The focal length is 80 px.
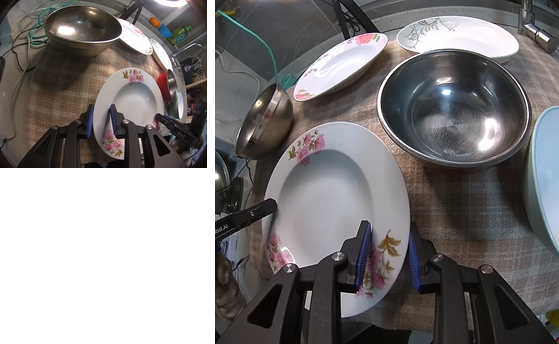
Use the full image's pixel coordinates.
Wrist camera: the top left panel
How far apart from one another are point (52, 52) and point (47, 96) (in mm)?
90

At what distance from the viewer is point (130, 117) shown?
156 millimetres

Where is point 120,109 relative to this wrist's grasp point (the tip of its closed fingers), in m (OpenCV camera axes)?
(0.037, 0.012, 0.021)

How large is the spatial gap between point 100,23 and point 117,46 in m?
0.083

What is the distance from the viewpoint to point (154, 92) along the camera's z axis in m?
0.176

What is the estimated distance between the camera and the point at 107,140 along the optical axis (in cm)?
10.8

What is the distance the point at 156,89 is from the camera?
17.9 cm

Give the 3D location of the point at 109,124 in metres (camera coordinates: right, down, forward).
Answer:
(0.013, 0.064, 0.119)

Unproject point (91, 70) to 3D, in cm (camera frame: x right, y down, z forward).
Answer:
(-2.2, -3.2, 15.8)

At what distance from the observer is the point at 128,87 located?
15.8cm

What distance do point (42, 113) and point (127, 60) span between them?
0.726ft

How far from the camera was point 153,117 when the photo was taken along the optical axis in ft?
0.547

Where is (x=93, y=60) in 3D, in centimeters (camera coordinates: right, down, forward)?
(-2.0, -5.3, 16.2)

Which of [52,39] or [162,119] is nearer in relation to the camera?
[52,39]

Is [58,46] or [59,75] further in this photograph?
[59,75]

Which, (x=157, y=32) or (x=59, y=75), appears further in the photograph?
(x=157, y=32)

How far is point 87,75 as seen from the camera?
152 millimetres

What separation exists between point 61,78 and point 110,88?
0.089m

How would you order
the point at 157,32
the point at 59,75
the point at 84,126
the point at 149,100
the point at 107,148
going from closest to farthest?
1. the point at 84,126
2. the point at 107,148
3. the point at 59,75
4. the point at 149,100
5. the point at 157,32

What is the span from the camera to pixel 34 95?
0.343 feet

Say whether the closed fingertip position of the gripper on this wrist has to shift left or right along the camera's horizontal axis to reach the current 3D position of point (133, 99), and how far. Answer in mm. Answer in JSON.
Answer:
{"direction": "right", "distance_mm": 70}

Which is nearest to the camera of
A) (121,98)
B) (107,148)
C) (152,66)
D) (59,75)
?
(107,148)

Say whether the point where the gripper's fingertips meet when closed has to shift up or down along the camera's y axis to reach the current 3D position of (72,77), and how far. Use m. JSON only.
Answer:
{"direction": "up", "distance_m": 0.050}

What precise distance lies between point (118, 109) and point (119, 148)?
0.082 metres

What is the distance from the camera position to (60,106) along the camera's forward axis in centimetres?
12.1

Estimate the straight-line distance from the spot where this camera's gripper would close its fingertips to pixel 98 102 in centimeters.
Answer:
1.7
